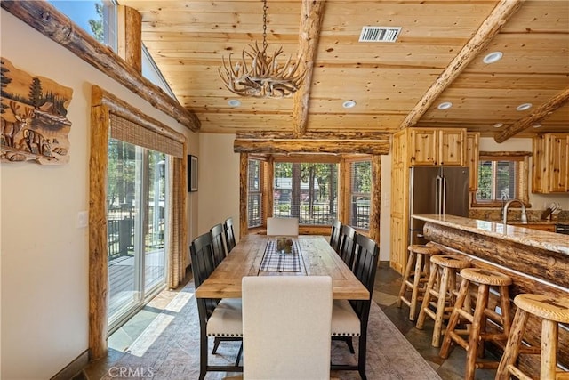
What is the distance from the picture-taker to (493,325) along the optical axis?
2.85 metres

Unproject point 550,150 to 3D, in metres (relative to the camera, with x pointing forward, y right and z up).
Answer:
(5.46, 4.45, 0.65)

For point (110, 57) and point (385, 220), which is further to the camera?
point (385, 220)

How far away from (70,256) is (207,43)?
2.49 metres

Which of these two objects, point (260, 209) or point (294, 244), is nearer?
point (294, 244)

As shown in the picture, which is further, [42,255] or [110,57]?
[110,57]

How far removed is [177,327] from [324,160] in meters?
4.59

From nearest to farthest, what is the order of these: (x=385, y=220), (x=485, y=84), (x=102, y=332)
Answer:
(x=102, y=332) < (x=485, y=84) < (x=385, y=220)

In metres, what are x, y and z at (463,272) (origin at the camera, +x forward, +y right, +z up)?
(2.51, 1.37, -0.63)

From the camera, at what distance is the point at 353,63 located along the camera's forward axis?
12.5 feet

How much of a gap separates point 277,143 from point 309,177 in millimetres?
1588

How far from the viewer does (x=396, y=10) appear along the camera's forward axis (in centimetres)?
304

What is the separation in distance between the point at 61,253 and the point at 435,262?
9.88 feet

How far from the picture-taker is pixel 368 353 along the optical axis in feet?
8.89

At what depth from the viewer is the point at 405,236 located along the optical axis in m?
5.00

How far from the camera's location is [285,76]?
251 centimetres

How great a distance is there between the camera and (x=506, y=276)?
2471 mm

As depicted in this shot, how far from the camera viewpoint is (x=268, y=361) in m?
1.74

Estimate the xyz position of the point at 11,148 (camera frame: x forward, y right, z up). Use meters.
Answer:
(1.70, -1.42, 0.22)

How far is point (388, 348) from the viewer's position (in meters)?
2.80

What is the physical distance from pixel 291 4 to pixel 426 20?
133 cm

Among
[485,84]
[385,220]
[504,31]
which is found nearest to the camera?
[504,31]

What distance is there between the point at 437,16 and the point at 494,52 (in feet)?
3.17
